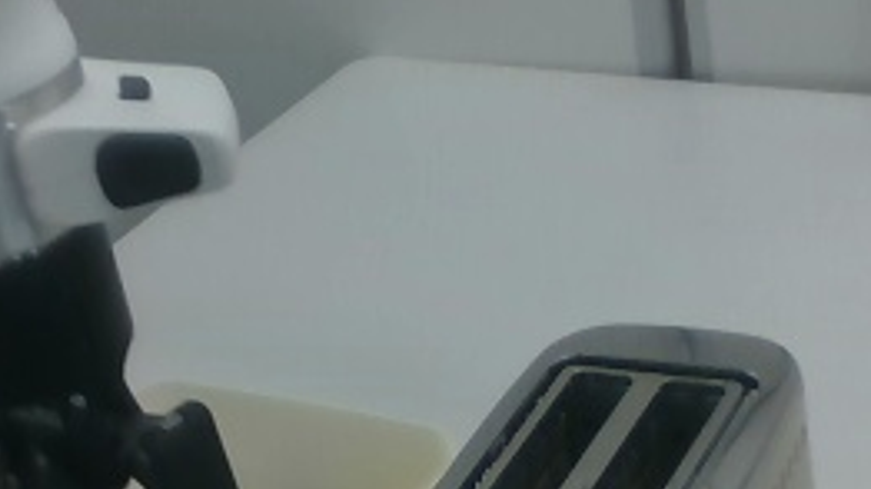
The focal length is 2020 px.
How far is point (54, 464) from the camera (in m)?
0.680
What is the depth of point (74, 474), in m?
0.682
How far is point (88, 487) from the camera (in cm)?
68.2
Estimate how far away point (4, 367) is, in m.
0.651
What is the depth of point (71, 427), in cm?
67.5
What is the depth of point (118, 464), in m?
0.676
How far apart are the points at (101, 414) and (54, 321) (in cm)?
3.8
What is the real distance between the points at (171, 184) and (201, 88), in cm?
3.8
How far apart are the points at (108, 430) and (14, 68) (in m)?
0.127
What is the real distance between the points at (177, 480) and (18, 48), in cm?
14.6
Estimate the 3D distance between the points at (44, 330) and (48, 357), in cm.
0.9
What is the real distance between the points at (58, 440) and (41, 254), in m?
0.065
